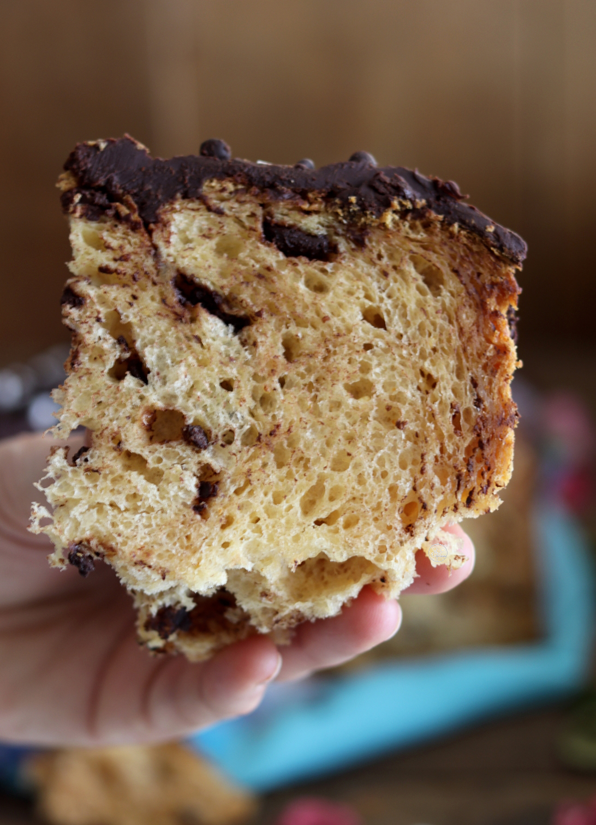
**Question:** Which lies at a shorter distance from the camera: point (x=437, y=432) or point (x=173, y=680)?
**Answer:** point (x=437, y=432)

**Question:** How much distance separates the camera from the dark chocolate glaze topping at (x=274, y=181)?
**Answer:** 0.239 meters

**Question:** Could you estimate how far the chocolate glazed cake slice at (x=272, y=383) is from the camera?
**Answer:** 0.239 meters

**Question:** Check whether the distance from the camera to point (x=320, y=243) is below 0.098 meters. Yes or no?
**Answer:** no

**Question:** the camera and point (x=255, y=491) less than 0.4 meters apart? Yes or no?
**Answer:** yes

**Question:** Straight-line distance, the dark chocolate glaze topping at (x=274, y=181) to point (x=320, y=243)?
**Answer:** 0.016 meters

